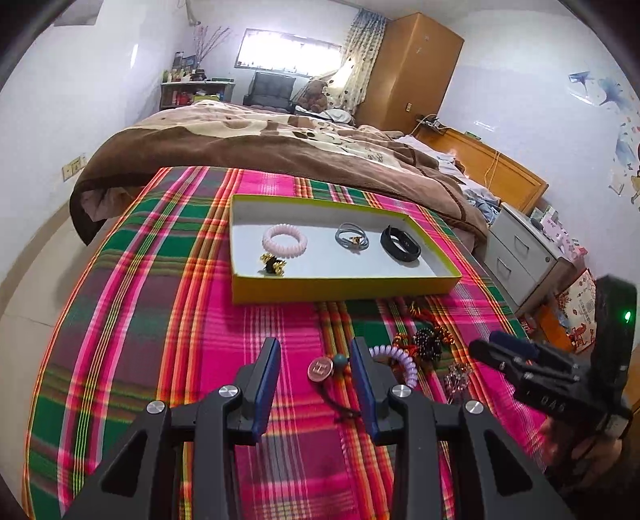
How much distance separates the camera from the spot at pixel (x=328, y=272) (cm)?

Around 26.7 cm

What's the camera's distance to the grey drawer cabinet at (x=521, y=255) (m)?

Around 0.829 m

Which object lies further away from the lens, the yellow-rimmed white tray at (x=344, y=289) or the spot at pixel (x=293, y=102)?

The spot at pixel (x=293, y=102)

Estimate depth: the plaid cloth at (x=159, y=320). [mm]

Around 165 mm

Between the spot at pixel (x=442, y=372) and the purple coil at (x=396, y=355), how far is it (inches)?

Around 2.6 in

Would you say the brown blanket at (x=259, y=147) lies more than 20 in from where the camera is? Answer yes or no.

Yes

